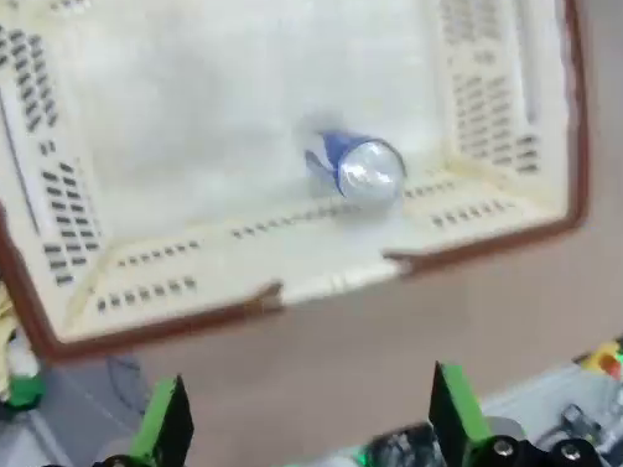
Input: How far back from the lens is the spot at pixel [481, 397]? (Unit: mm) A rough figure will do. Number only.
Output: 598
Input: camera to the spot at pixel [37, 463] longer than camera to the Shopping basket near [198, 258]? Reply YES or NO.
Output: YES
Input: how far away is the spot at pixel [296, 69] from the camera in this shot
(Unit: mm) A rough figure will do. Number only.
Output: 409
